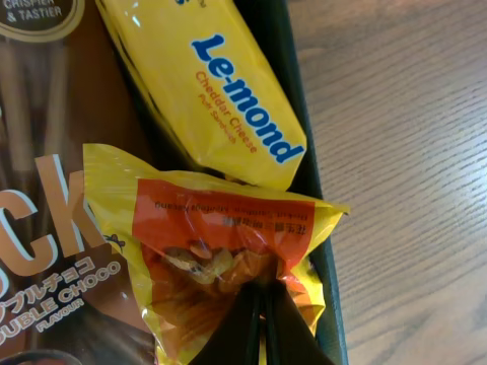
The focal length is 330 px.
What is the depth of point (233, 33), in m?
0.101
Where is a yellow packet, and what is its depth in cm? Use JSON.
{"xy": [198, 65], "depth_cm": 10.2}
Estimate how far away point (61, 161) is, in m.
0.135
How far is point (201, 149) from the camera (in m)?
0.107
